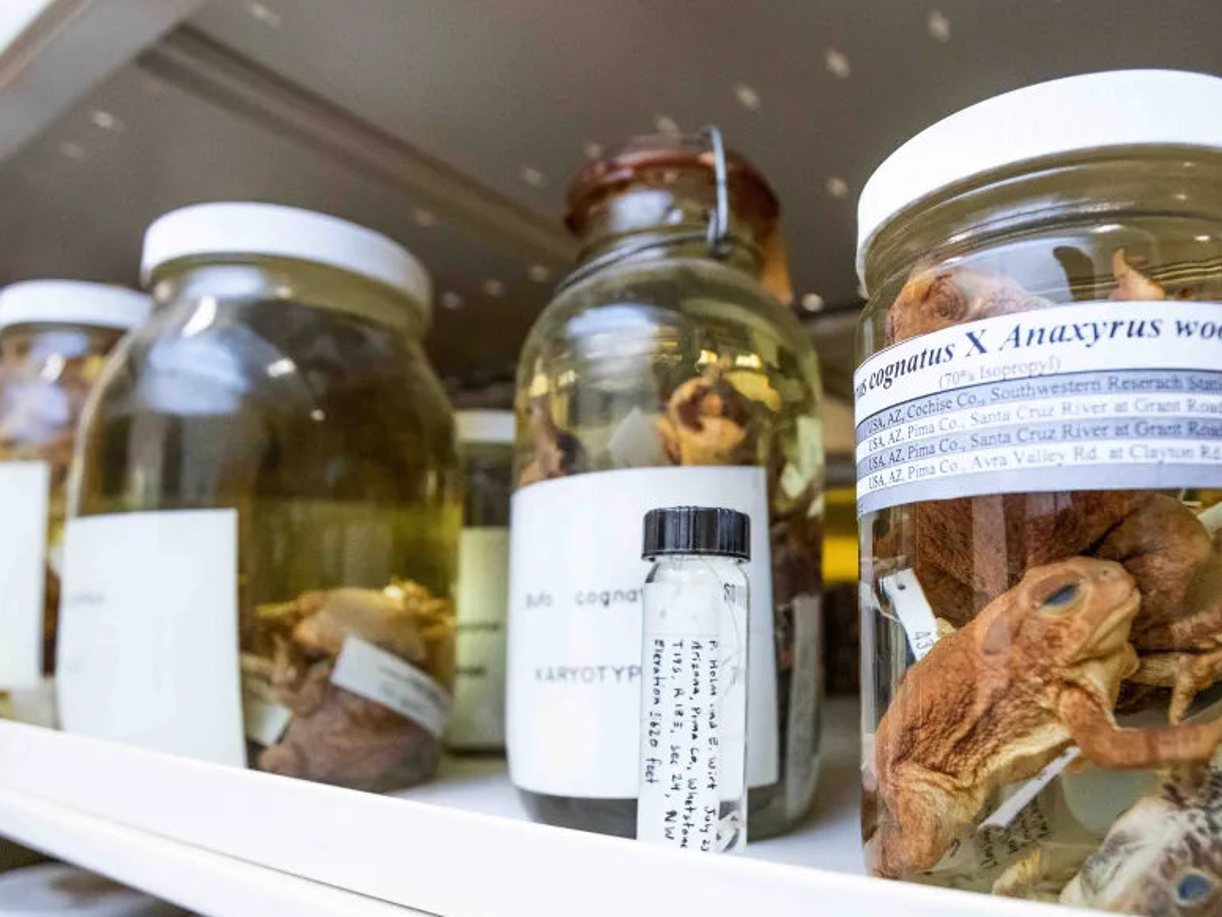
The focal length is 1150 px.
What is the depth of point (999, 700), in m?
0.218
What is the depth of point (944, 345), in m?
0.227
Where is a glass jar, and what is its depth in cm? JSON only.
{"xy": [1092, 509], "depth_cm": 21.4}
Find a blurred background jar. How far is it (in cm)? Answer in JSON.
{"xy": [648, 438], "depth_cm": 33.1}
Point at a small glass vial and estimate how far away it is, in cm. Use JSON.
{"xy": [693, 679], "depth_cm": 27.6}
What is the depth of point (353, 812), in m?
0.287
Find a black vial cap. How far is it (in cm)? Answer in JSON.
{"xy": [693, 533], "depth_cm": 27.2}
